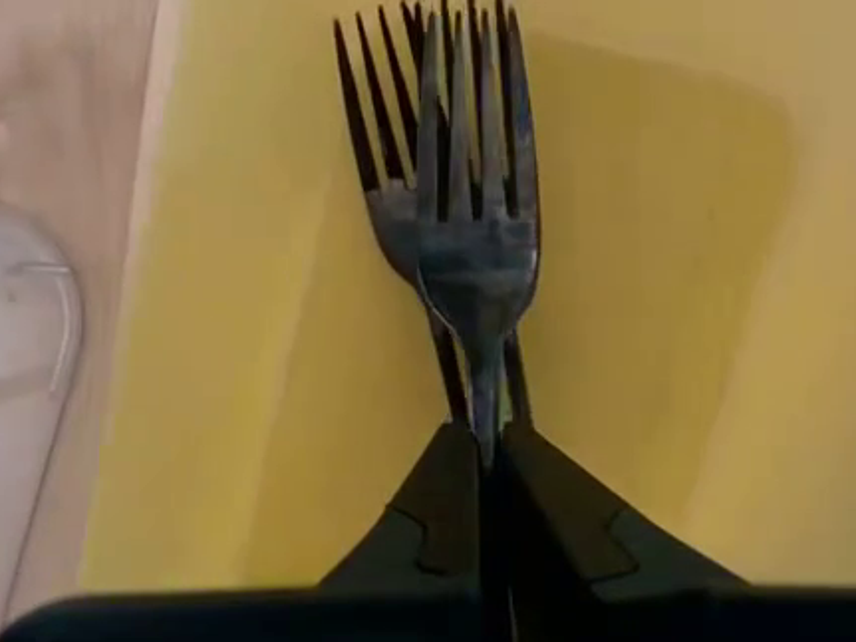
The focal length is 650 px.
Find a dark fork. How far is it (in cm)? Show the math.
Pixel: (481, 239)
Opposite edges: (420, 238), (539, 233)
Size in pixels = √((539 - 420)² + (238 - 233)²) = 119 px
Actual size ≈ 2.1 cm
Distance = focal length · actual size / size in pixels = 650 · 2.1 / 119 = 11.5 cm
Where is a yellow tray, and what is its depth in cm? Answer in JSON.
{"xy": [785, 317], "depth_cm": 15.8}
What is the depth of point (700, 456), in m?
0.16
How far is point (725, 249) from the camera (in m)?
0.16
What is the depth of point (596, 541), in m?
0.07
